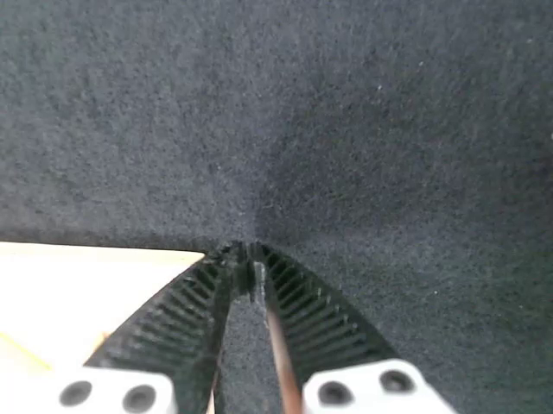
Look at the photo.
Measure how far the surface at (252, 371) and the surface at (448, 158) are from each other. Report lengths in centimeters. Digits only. 10.7
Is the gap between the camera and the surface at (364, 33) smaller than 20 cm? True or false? True
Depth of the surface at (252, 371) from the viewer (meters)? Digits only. 0.154
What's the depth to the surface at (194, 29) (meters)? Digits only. 0.109
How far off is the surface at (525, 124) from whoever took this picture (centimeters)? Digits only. 11.1
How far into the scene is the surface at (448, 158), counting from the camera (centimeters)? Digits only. 11.7
